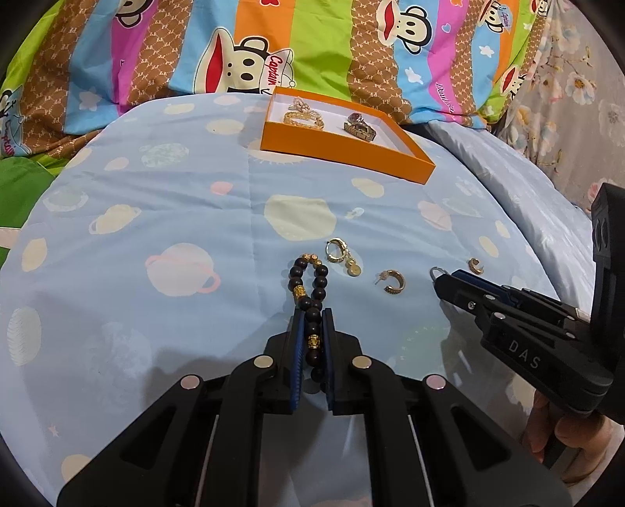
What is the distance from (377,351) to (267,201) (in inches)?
5.16

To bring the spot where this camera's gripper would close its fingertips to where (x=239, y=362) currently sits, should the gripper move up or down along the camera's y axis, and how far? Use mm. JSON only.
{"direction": "down", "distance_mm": 18}

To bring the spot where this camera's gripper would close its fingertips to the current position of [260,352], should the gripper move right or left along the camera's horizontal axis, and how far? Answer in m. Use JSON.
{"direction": "left", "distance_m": 0.026}

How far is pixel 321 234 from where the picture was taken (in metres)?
0.171

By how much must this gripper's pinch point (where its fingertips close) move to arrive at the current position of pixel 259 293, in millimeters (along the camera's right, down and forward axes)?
(-29, -12, 1)

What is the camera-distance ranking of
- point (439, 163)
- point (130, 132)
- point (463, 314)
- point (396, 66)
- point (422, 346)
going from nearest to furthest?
1. point (422, 346)
2. point (463, 314)
3. point (130, 132)
4. point (439, 163)
5. point (396, 66)

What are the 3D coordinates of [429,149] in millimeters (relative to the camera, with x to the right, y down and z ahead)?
(229, -204, 400)

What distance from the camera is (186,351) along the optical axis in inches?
3.94

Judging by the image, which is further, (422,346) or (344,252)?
(344,252)

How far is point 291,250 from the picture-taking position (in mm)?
156

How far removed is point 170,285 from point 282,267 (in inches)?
2.71

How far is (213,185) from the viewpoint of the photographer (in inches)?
7.05

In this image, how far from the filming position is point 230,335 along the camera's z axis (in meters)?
0.112

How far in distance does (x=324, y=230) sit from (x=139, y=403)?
0.161m

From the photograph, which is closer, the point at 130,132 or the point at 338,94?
the point at 130,132

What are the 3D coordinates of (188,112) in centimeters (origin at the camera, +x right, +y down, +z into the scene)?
(-17.7, -20.0, 26.6)

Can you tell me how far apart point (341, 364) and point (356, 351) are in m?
0.011

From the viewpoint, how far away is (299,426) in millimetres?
91

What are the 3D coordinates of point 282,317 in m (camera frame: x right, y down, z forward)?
(-0.016, 0.034, 0.126)

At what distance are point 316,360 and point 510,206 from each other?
1.439ft

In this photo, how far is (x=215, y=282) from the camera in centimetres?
12.9

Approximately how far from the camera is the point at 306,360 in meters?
0.103

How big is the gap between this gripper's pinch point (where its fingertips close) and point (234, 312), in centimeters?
4.3

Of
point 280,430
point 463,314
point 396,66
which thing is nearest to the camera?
point 280,430

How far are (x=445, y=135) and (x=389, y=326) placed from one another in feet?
1.675

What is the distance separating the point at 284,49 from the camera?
0.375m

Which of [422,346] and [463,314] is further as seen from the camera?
[463,314]
